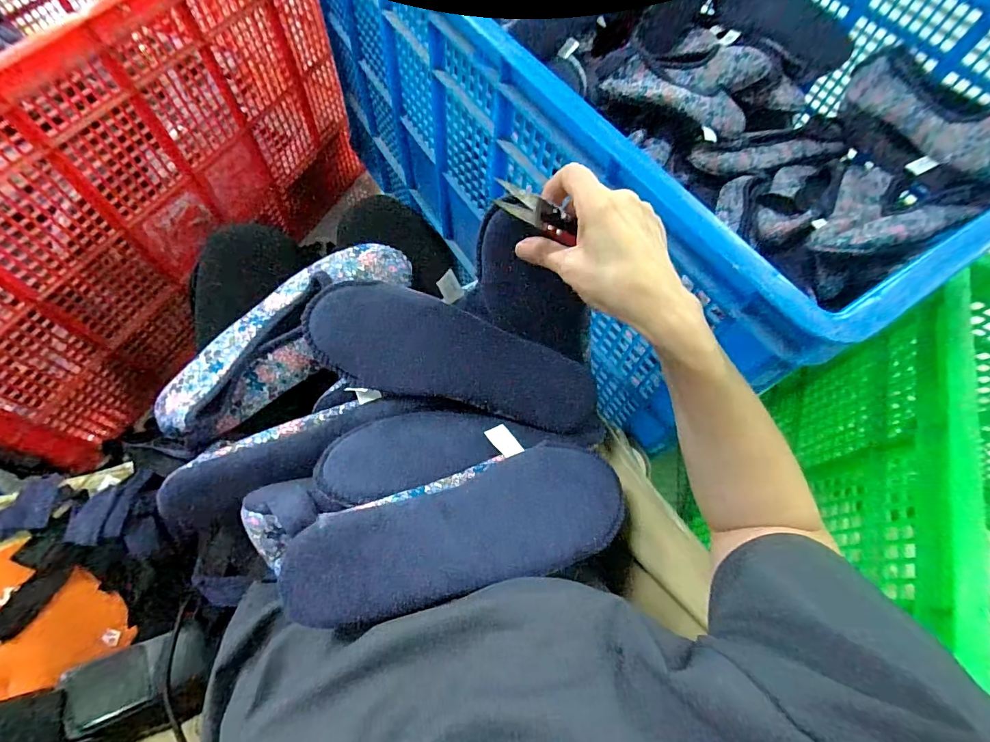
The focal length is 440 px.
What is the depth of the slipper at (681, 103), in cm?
71.1
